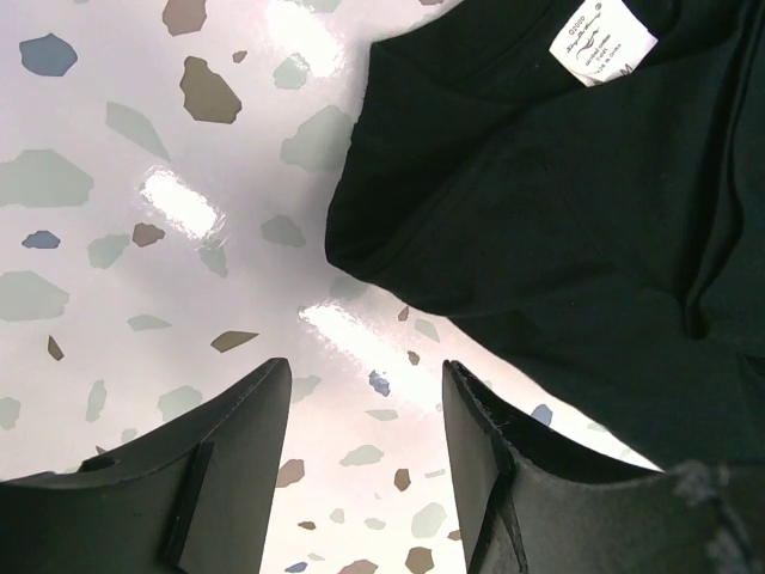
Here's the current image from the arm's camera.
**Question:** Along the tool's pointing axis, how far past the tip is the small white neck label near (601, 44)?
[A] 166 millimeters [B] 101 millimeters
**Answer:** B

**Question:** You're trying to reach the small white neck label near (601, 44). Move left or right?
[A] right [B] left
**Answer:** A

